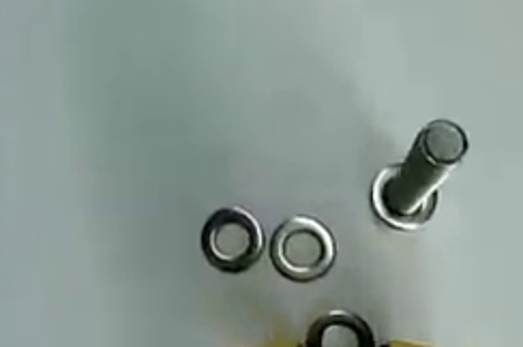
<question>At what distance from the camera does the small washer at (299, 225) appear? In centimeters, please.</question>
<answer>13.4</answer>
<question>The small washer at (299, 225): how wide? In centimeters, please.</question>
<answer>1.9</answer>
